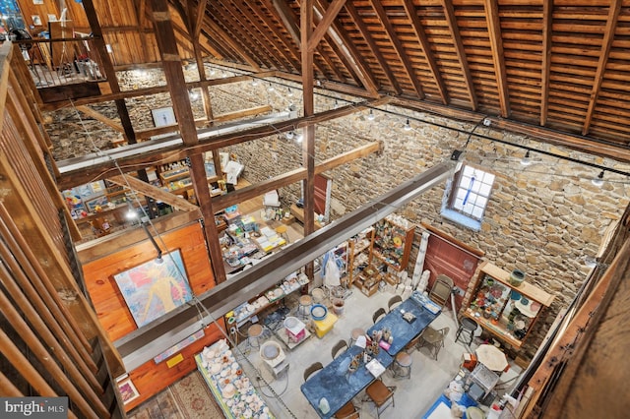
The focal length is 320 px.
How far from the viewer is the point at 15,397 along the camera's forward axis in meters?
0.98

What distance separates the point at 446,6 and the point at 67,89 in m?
7.47

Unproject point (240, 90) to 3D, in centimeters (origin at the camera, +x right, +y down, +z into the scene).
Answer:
(-295, -471, 1259)

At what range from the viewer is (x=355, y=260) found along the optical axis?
351 inches

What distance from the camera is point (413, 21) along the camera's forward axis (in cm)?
493

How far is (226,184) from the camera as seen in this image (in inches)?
470

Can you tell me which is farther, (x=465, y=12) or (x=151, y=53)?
(x=151, y=53)

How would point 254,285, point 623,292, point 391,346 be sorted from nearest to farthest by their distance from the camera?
point 623,292
point 254,285
point 391,346

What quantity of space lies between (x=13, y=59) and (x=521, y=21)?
20.3 feet

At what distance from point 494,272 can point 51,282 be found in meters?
7.39

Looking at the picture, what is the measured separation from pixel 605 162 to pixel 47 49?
1344 centimetres

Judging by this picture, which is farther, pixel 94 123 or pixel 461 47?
pixel 94 123

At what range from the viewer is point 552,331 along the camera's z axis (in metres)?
4.33

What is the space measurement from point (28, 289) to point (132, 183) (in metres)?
3.99

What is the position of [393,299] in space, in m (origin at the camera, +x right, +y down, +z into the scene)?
(1.89, 2.17, 7.65)

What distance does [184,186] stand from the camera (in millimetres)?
10578

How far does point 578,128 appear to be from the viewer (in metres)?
5.19

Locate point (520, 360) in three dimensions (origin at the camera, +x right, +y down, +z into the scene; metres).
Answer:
(4.50, 3.31, 6.95)

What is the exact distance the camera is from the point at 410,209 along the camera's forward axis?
26.9 feet

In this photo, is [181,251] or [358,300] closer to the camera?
[181,251]

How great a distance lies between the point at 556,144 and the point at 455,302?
14.3 ft

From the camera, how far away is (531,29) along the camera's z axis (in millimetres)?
4203

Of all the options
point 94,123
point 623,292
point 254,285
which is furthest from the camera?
point 94,123
